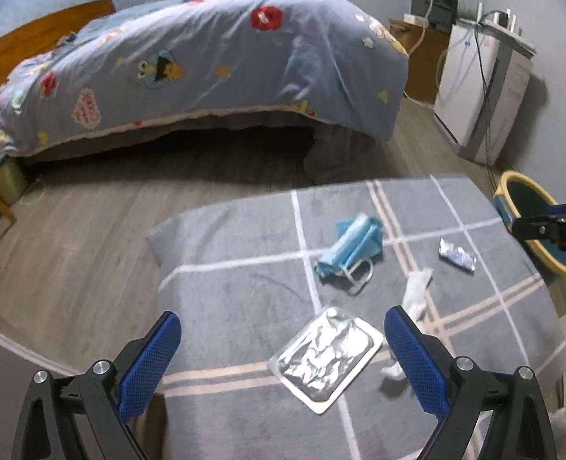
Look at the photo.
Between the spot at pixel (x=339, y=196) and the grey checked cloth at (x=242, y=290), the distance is 18.7 centimeters.
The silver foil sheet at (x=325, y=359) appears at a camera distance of 20.6 centimeters.
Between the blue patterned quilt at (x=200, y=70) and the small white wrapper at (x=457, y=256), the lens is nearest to the small white wrapper.
